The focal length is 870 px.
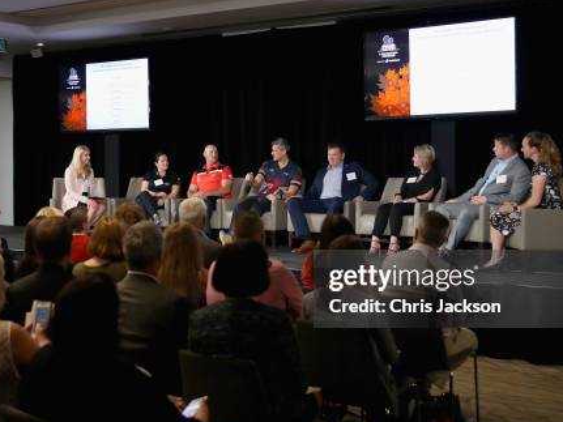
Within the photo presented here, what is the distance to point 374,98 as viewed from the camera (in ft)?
30.4

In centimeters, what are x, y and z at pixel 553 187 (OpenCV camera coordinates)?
(217, -19, 704)

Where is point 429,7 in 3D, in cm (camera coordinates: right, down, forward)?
(155, -214, 916)

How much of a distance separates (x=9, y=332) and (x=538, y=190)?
544 cm

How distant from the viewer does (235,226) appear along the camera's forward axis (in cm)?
401

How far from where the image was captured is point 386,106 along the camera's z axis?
9.20 meters

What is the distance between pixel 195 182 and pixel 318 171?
147 cm

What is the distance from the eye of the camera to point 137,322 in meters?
3.05

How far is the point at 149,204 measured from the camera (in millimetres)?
10111

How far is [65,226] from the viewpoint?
349cm

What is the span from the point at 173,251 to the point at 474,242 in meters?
4.76

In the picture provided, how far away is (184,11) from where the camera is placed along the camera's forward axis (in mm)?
9605

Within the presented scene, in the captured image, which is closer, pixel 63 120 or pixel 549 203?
pixel 549 203

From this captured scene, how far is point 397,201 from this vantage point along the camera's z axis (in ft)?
26.6

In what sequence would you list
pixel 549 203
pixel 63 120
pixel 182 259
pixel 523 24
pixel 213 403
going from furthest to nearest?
pixel 63 120
pixel 523 24
pixel 549 203
pixel 182 259
pixel 213 403

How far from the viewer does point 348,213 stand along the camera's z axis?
855 cm

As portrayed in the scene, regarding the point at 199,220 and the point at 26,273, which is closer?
the point at 26,273

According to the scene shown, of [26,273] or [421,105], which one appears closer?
[26,273]

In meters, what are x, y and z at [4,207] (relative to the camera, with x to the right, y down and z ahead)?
(-4.23, -0.06, 13.08)

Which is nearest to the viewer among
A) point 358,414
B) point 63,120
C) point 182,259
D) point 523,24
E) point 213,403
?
point 213,403

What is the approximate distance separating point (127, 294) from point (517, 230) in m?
4.56

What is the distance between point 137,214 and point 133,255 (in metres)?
1.49

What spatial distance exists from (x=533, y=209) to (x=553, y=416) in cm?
266
